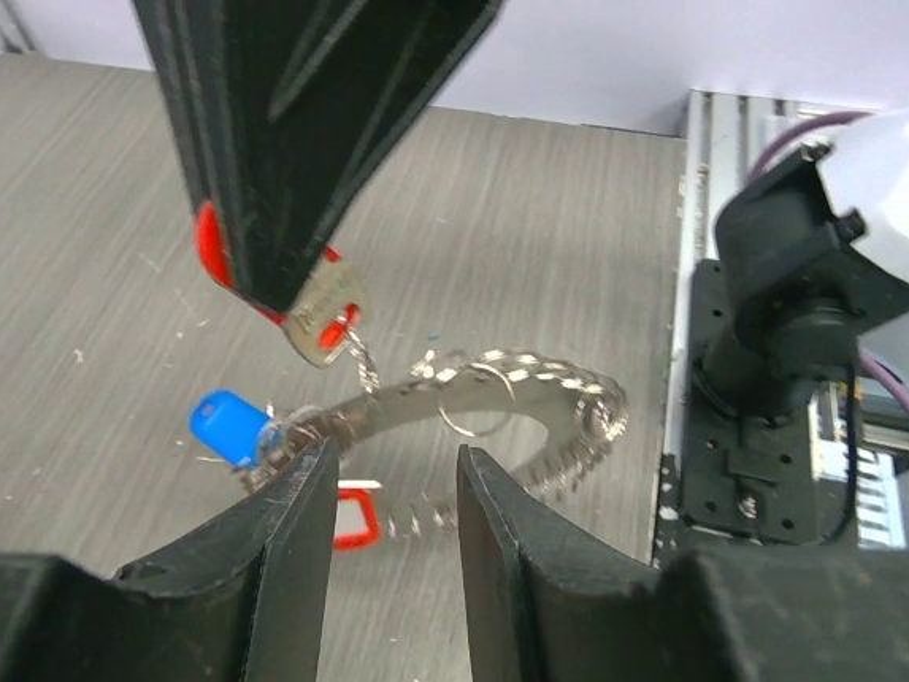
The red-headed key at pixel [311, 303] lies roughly 4 centimeters from the fingertips.
